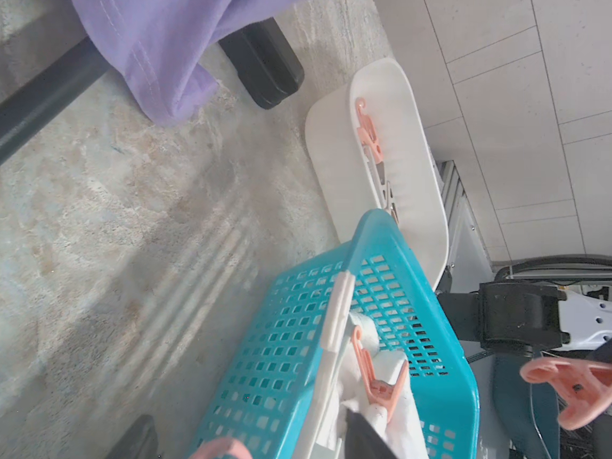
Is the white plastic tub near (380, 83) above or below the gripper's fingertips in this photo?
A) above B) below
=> A) above
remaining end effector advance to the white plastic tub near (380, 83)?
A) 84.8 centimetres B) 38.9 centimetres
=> B) 38.9 centimetres
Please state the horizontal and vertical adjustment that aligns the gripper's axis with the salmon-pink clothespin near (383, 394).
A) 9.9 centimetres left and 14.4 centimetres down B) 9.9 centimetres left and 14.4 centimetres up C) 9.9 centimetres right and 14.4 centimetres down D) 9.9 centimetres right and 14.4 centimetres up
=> C) 9.9 centimetres right and 14.4 centimetres down
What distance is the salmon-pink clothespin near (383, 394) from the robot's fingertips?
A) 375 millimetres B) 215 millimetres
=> B) 215 millimetres
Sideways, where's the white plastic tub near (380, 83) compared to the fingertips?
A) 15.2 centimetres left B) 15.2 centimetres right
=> B) 15.2 centimetres right
